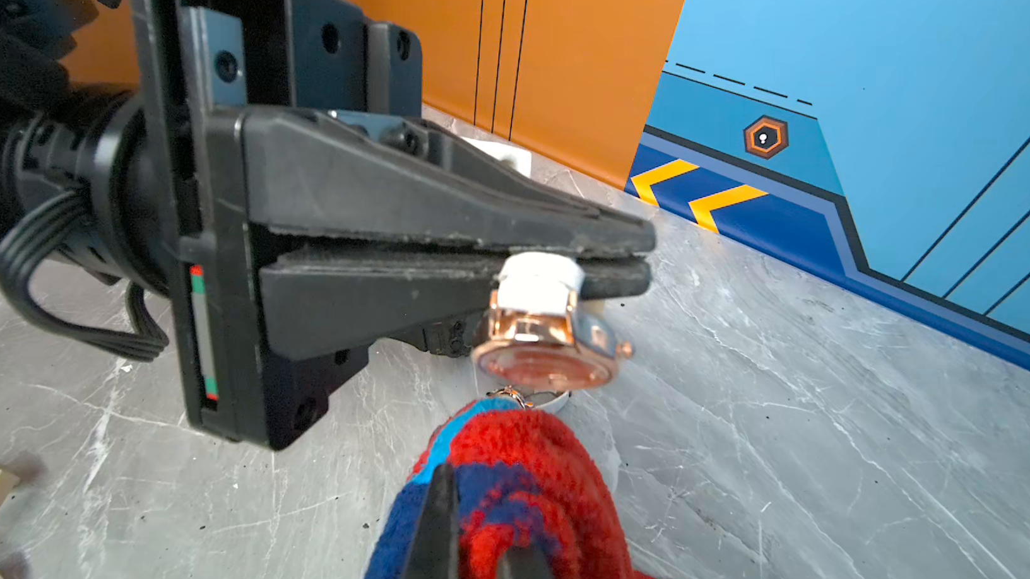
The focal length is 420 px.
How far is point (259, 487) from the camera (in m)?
0.27
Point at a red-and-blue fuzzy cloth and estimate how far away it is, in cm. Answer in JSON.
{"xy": [531, 487], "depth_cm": 7.9}
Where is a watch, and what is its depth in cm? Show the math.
Location: (548, 345)
Endpoints: (490, 302), (630, 356)
Apparent size = sqrt((630 - 490)^2 + (356 - 302)^2) = 150 px
Actual size ≈ 3.0 cm
Depth = focal length * actual size / apparent size = 420 * 3.0 / 150 = 8.4 cm
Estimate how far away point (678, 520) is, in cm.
28.1
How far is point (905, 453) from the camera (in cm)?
33.3
